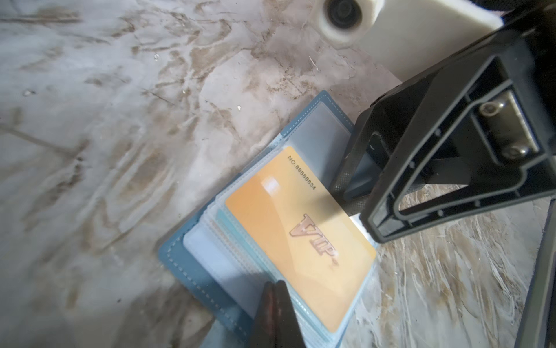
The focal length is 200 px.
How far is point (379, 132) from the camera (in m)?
0.135
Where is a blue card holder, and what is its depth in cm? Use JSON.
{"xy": [317, 133], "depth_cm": 15.8}
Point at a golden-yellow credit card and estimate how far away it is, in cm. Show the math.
Pixel: (284, 207)
Opposite edges: (256, 173), (355, 294)
Size in the image = √((355 - 256)² + (294 - 173)²) = 156 px
True size ≈ 8.4 cm
Distance = focal length × true size / size in the image = 200 × 8.4 / 156 = 10.8 cm
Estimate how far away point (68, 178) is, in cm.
8.7
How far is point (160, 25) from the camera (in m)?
0.137
